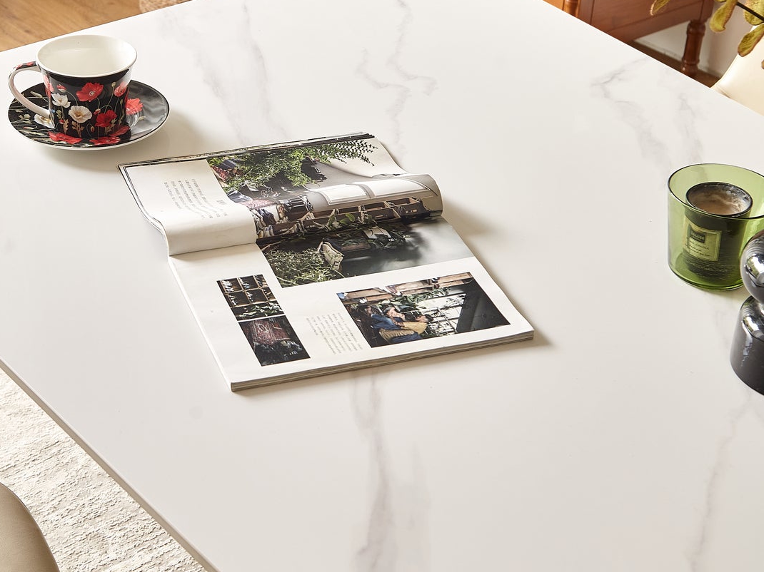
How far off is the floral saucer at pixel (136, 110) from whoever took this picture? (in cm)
194.1 centimeters

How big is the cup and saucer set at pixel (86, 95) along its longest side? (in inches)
6.1 inches

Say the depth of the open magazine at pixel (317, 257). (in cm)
176.4 centimeters

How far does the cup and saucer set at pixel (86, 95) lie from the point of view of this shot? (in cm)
188.0 centimeters

